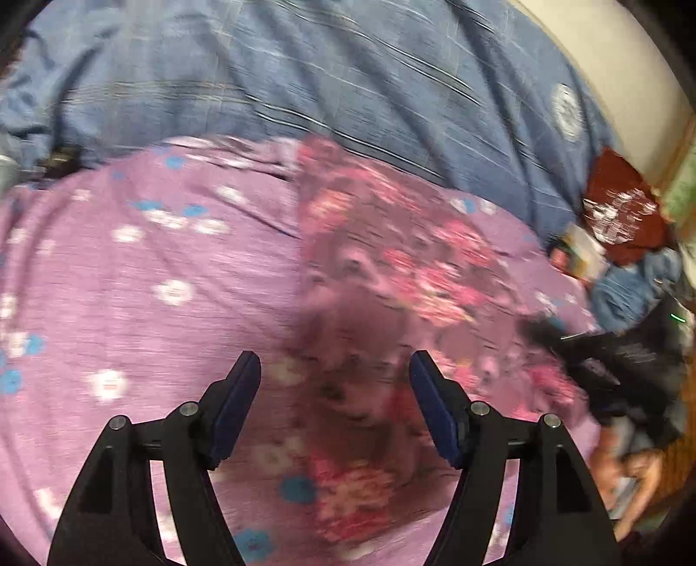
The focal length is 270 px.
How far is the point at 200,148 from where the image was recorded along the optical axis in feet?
0.767

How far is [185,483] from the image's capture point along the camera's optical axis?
4.5 centimetres

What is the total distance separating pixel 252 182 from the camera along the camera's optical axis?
9.26 inches

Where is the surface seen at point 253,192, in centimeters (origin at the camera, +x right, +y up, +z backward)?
(-7.8, 8.7, -23.1)

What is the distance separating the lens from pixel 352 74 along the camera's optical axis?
0.238 m

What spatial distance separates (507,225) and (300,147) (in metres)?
0.308

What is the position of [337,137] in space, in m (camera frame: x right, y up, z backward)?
(0.001, 0.171, -0.276)

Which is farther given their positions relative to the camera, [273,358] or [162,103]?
[162,103]

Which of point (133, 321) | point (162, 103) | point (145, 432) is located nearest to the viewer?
point (145, 432)

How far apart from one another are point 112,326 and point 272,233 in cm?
14.9

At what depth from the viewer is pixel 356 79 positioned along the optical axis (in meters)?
0.240

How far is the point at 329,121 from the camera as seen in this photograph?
26.6 centimetres

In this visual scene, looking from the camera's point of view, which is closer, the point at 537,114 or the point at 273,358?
the point at 273,358

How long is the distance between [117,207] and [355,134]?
0.265 meters

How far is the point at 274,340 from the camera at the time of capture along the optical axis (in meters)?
0.164

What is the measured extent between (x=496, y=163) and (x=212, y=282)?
1.211 feet

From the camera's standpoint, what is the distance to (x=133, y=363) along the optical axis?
0.404 ft

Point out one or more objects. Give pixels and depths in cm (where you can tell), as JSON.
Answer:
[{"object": "purple flowered sheet", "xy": [131, 279], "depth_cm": 15.6}, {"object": "blue striped bedspread", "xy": [348, 79], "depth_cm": 24.0}, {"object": "dark red packet", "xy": [618, 209]}]
